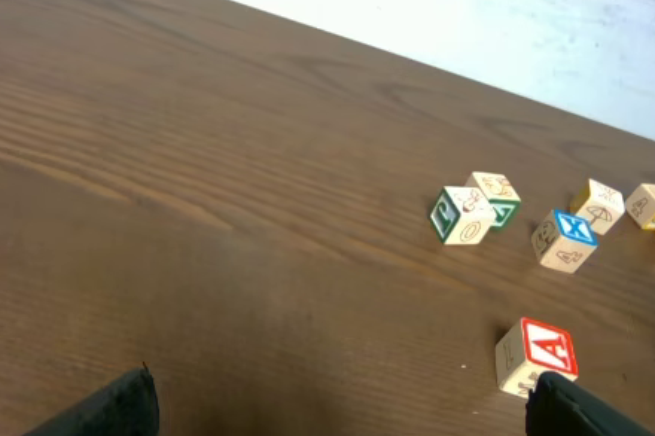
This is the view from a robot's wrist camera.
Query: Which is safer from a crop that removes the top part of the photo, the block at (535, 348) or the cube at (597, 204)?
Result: the block
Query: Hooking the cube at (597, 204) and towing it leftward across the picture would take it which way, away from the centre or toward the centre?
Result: toward the centre
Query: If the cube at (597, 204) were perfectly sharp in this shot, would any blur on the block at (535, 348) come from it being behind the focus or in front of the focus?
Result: in front of the focus
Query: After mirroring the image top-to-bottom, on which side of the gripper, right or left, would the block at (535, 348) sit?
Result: right
